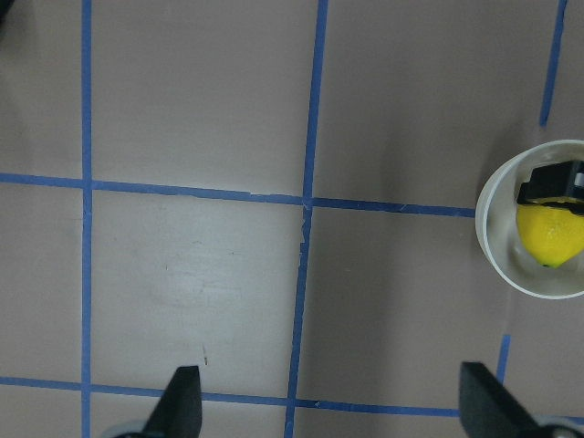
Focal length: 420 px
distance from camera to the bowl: 39.2 centimeters
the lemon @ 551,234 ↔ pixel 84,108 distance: 48.2 centimeters
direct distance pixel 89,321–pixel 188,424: 40.3 centimeters
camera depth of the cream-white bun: Not in this picture
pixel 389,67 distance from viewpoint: 43.6 centimeters
